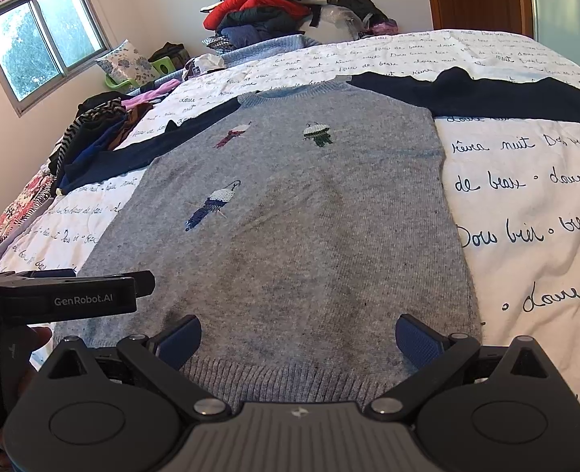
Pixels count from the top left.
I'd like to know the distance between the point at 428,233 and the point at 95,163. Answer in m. 0.70
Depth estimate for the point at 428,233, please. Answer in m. 0.20
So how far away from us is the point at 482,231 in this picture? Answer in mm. 197
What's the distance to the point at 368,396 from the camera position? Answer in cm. 13
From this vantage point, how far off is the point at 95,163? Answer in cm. 59
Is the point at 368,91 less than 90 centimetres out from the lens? Yes.
